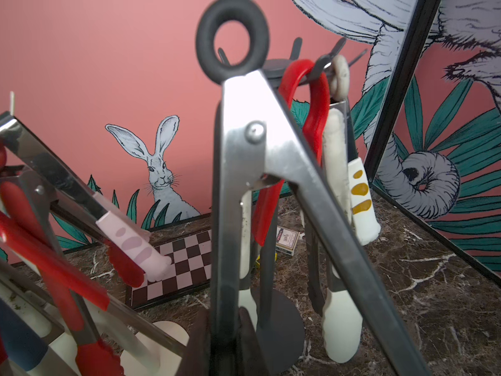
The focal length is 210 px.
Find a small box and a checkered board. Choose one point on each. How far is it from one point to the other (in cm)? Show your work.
Small box: at (286, 241), depth ≈ 51.5 cm
Checkered board: at (179, 263), depth ≈ 48.9 cm
Offset across the image ≈ 26.0 cm
Depth offset = 51.5 − 48.9 = 2.6 cm
Distance = √(offset across the image² + depth offset²) = √(26.0² + 2.6²) = 26.1 cm
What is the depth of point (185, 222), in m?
0.656
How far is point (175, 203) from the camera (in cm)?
64.0
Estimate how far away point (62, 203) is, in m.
0.158
